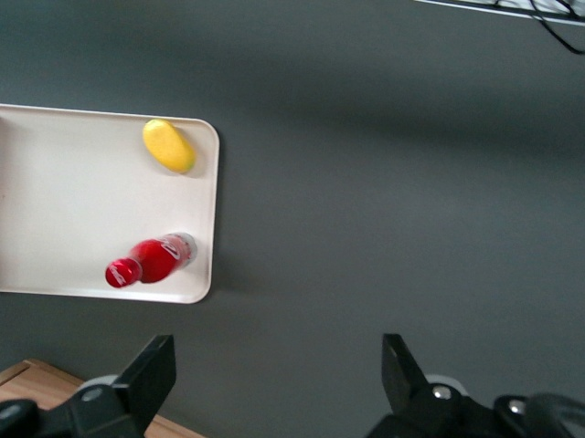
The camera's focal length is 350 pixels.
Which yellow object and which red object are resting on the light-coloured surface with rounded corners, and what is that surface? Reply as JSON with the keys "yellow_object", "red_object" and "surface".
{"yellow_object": "mango-like fruit", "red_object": "bottle", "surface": "tray"}
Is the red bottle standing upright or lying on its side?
The red bottle is lying on its side.
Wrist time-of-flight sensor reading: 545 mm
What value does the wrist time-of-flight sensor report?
The wrist time-of-flight sensor reports 545 mm.
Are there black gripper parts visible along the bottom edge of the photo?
Yes, black gripper parts are visible along the bottom edge.
Can you measure the tray seen at column 64, row 182 to the spot at pixel column 189, row 284? Answer in m. Leave out the unit.
0.232
